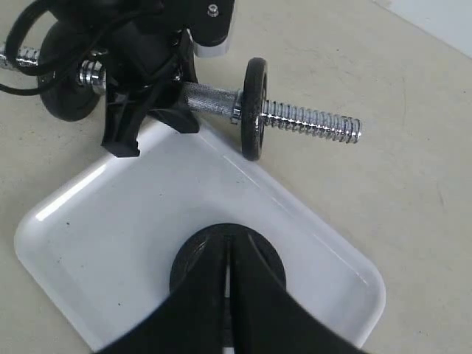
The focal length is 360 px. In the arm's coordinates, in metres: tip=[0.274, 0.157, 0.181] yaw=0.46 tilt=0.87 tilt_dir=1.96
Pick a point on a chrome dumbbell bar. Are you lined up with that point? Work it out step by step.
Chrome dumbbell bar: pixel (203, 99)
Going straight down, the gripper lands at: (207, 319)
Error right in the image: about -0.013 m
Error up in the image: about 0.154 m
Image right, in the arm's axes = (cos(yaw), sin(yaw)) = (cos(0.46), sin(0.46)) = (0.896, 0.444)
Image up, in the arm's axes = (-sin(yaw), cos(yaw)) = (-0.444, 0.896)
Move = error right * image right + error up * image up = -0.013 * (0.896, 0.444) + 0.154 * (-0.444, 0.896) = (-0.080, 0.132) m
Goal = tip + move = (0.274, 0.157) + (-0.080, 0.132) = (0.194, 0.289) m
Distance to move = sqrt((-0.080)^2 + 0.132^2) = 0.154 m
Lined up (within 0.02 m)? 0.154 >= 0.02, so no
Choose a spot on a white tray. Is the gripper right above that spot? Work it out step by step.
White tray: pixel (99, 245)
Going straight down, the gripper lands at: (207, 319)
Error right in the image: about -0.090 m
Error up in the image: about 0.055 m
Image right, in the arm's axes = (cos(yaw), sin(yaw)) = (cos(0.46), sin(0.46)) = (0.896, 0.444)
Image up, in the arm's axes = (-sin(yaw), cos(yaw)) = (-0.444, 0.896)
Move = error right * image right + error up * image up = -0.090 * (0.896, 0.444) + 0.055 * (-0.444, 0.896) = (-0.105, 0.009) m
Goal = tip + move = (0.274, 0.157) + (-0.105, 0.009) = (0.169, 0.166) m
Distance to move = sqrt((-0.105)^2 + 0.009^2) = 0.105 m
Lined up (within 0.02 m)? 0.105 >= 0.02, so no
